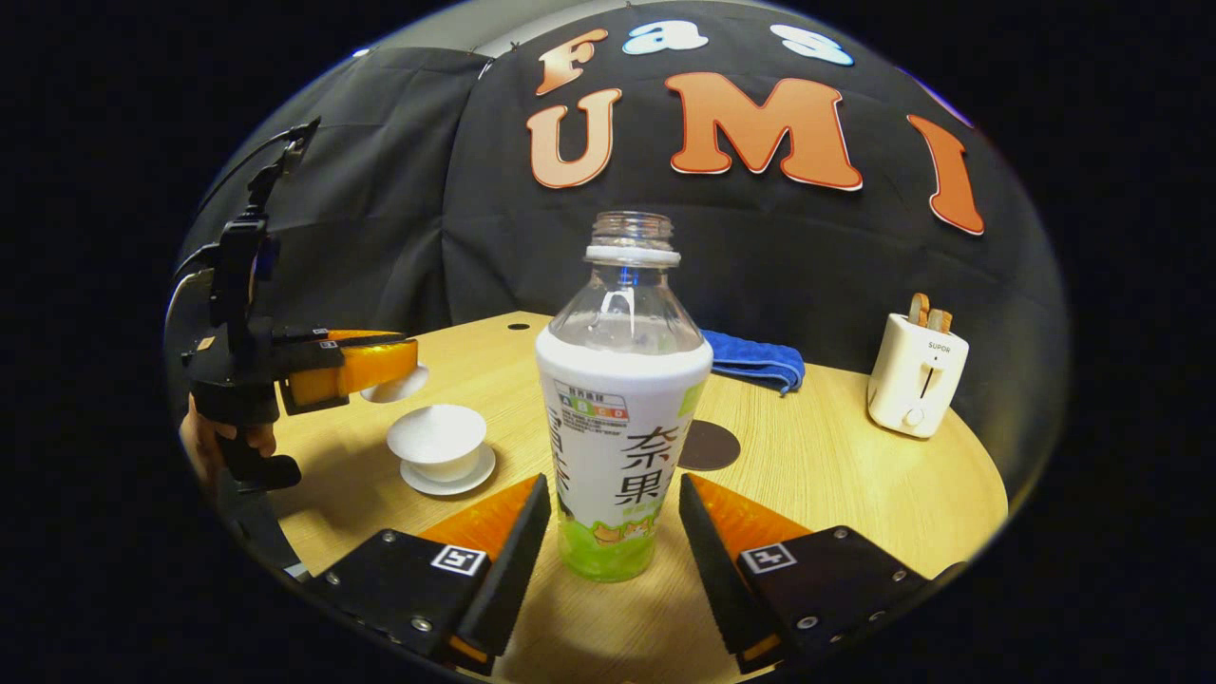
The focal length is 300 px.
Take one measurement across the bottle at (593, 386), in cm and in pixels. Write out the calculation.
Actual span ~ 5.1 cm
Opposite edges: (538, 370), (692, 417)
Span in pixels = sqrt((692 - 538)**2 + (417 - 370)**2) = 161 px
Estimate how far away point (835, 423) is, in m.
0.299
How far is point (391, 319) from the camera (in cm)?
78.6
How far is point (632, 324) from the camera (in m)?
0.086
